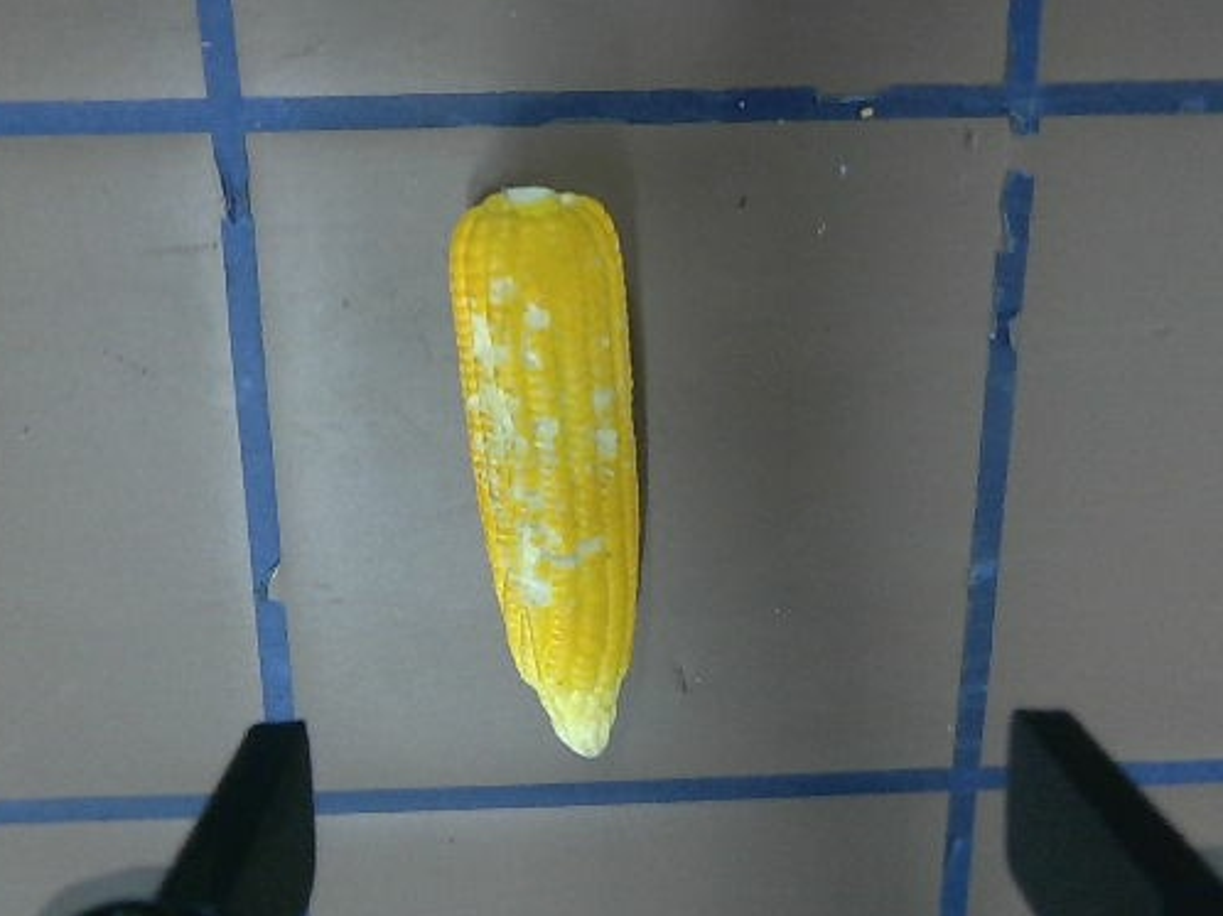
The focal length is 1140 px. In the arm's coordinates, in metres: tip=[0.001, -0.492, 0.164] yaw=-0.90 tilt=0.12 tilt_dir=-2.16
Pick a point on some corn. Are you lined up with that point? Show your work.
Corn: at (536, 256)
Spot straight below the gripper: (588, 412)
Error right in the image ~ -0.013 m
Error up in the image ~ 0.045 m
Image right, in the arm's axes = (cos(yaw), sin(yaw)) = (cos(-0.90), sin(-0.90)) = (0.622, -0.783)
Image up, in the arm's axes = (-sin(yaw), cos(yaw)) = (0.783, 0.622)
Move = error right * image right + error up * image up = -0.013 * (0.622, -0.783) + 0.045 * (0.783, 0.622) = (0.027, 0.038) m
New position = tip + move = (0.001, -0.492) + (0.027, 0.038) = (0.028, -0.454) m
Distance to move = sqrt(0.027**2 + 0.038**2) = 0.047 m
Lined up (within 0.02 m)? 0.047 >= 0.02, so no
